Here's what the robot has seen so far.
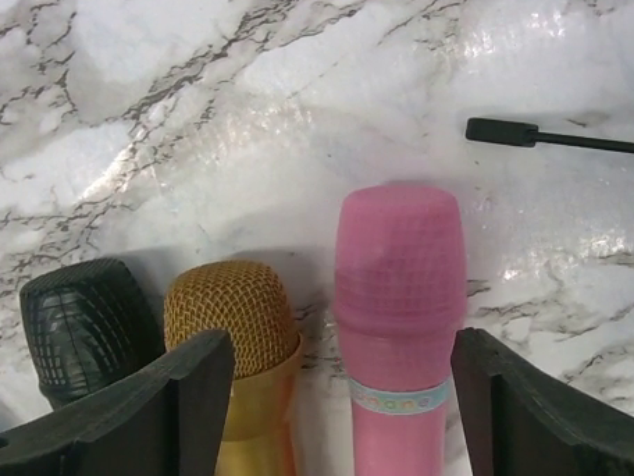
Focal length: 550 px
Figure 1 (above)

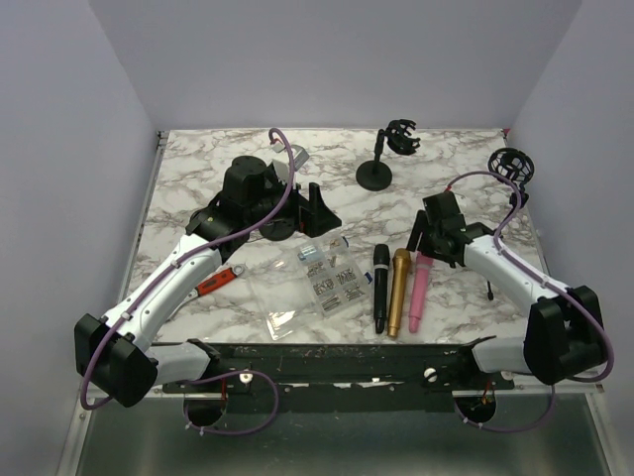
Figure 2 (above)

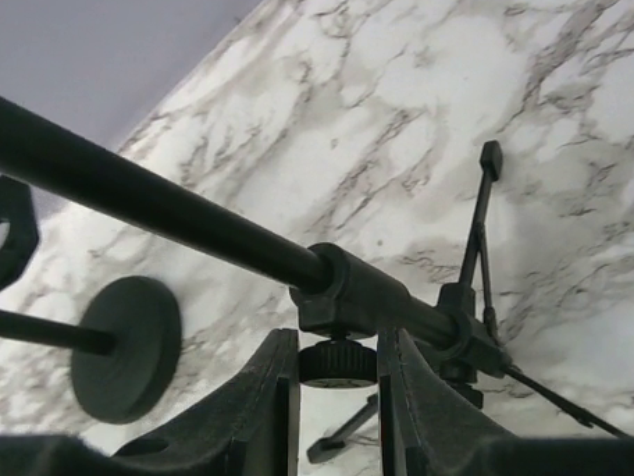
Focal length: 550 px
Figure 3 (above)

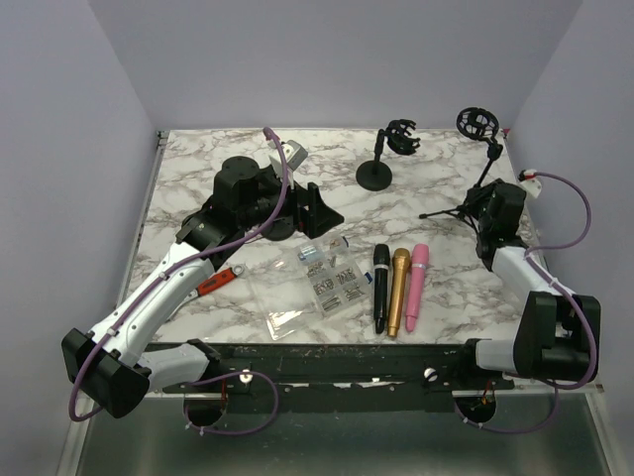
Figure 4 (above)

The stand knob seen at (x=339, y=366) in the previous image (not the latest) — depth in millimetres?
Maybe 142 mm.

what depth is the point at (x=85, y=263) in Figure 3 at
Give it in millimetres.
491 mm.

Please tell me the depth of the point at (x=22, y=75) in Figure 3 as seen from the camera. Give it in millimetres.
Maybe 461 mm.

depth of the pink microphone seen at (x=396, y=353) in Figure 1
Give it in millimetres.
I'd say 171 mm.

